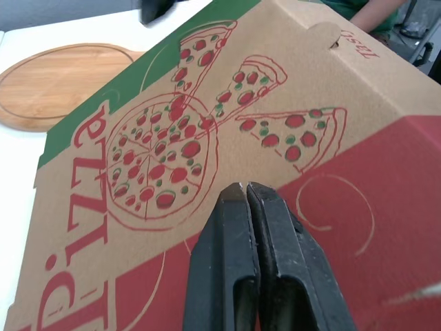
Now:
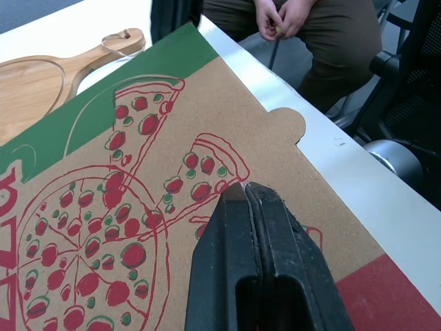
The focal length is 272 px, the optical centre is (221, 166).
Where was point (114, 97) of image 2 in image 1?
[180, 44]
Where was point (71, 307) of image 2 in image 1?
[144, 187]
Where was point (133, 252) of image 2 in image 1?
[190, 147]
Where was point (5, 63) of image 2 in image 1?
[95, 47]
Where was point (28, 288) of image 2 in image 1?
[114, 179]
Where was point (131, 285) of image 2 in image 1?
[189, 168]
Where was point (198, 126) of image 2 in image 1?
[246, 51]
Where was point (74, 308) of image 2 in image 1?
[146, 188]
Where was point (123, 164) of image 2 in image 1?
[185, 89]
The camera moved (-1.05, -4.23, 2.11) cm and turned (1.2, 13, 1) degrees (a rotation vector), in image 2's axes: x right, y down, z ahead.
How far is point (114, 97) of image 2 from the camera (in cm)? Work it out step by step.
Match in image 1: (180, 44)
Lens distortion: small
Corrected for the turn = (180, 44) rotated by (-1.2, -13, -1) degrees = (112, 45)
Parallax in y = 45 - 97 = -52 px
Pixels from centre = 45 - 166 = -121 px
Depth = (focal length * move down - pixels from centre * move ahead) / parallax = (272 * (-4.23) - (-121) * 2.11) / (-52) = (-1150.56 - (-255.31)) / (-52) = -895.25 / (-52) = 17.2 cm
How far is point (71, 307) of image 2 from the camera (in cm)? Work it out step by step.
Match in image 1: (144, 187)
Lens distortion: small
Corrected for the turn = (144, 187) rotated by (-1.2, -13, -1) degrees = (72, 197)
Parallax in y = 197 - 307 = -110 px
Pixels from centre = 197 - 166 = 31 px
Depth = (focal length * move down - pixels from centre * move ahead) / parallax = (272 * (-4.23) - 31 * 2.11) / (-110) = (-1150.56 - 65.41) / (-110) = -1215.97 / (-110) = 11.1 cm
